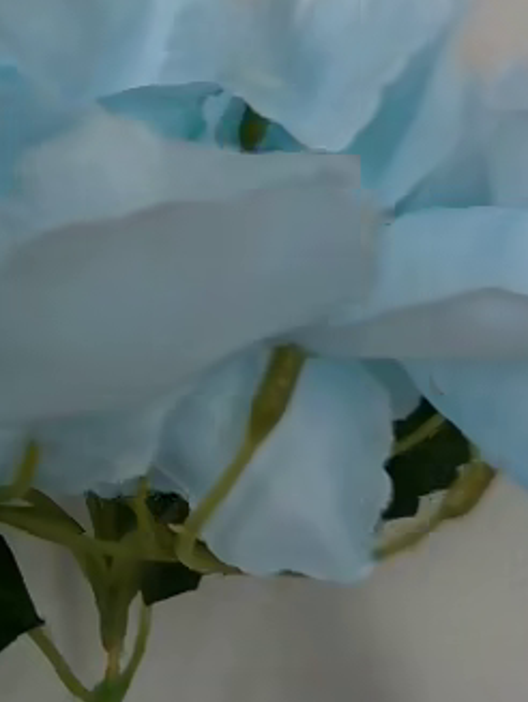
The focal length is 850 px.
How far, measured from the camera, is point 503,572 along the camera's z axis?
168 millimetres

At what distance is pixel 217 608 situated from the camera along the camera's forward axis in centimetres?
17.2

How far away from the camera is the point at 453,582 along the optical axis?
6.64 inches

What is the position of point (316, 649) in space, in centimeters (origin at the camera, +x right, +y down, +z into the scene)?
(1.1, 6.1, 17.0)

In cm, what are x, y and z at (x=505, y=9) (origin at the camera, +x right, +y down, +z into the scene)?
(4.8, -6.8, 17.2)

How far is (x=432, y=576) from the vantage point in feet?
0.56

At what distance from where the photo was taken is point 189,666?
0.562 feet

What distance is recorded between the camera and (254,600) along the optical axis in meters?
0.17

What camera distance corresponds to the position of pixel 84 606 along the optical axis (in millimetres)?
173

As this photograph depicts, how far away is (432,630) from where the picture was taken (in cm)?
16.9
